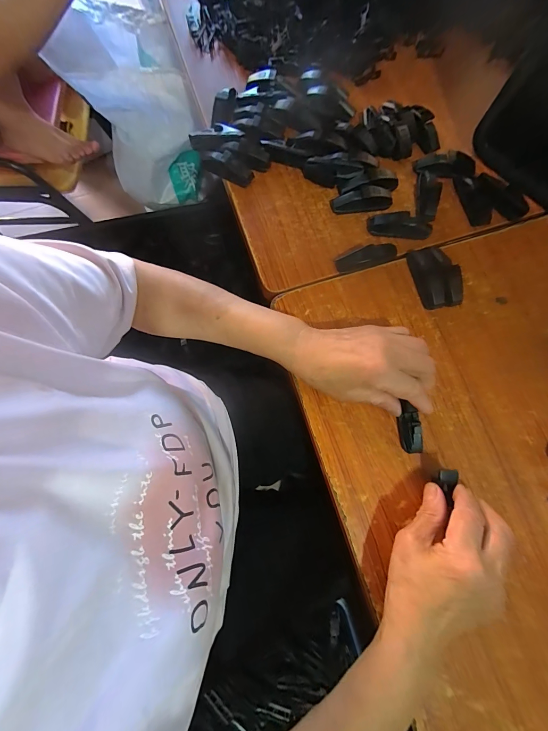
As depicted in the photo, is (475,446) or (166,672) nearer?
(166,672)

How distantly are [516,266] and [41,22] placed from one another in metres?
0.737

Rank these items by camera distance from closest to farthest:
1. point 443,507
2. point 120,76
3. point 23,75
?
point 443,507, point 120,76, point 23,75

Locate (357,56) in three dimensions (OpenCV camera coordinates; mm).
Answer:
(120, -442, 435)

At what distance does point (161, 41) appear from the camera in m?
0.664

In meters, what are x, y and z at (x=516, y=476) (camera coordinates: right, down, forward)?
(0.253, 0.116, 0.317)

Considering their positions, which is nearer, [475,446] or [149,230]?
[475,446]

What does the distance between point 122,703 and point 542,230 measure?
595mm

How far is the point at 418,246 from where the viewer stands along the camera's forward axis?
38.0cm

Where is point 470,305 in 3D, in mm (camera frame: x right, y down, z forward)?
(233, -72, 361)

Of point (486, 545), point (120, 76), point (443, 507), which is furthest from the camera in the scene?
point (120, 76)

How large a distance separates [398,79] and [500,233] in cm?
29.1

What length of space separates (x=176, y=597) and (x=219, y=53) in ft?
2.219

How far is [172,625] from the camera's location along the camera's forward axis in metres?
0.209

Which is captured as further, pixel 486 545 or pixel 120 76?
pixel 120 76

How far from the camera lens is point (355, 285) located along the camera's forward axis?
1.188 feet

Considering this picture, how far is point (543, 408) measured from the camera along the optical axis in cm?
33.5

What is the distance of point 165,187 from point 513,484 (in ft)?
2.725

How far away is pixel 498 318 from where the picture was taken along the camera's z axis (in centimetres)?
36.0

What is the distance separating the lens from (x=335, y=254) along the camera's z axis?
375 millimetres

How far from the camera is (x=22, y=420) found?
0.163 meters

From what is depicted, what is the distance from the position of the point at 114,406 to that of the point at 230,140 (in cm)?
36.0

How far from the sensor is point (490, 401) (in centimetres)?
33.5
